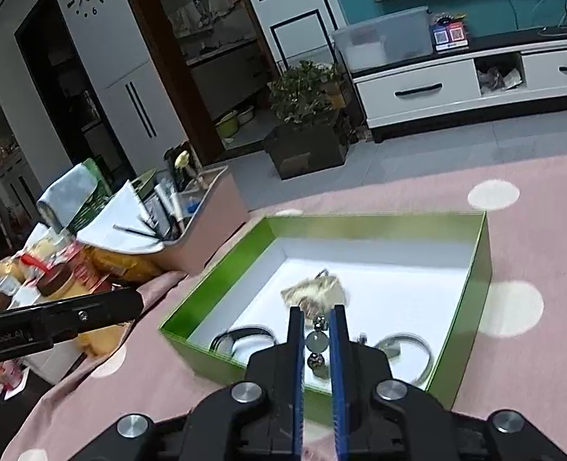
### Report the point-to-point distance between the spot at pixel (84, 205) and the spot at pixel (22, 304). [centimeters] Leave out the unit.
27.8

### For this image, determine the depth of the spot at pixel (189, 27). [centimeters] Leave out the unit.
376.8

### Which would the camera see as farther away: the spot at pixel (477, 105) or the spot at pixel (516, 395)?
spot at pixel (477, 105)

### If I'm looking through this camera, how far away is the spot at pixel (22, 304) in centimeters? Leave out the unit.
47.5

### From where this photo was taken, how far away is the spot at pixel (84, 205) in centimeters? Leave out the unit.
70.0

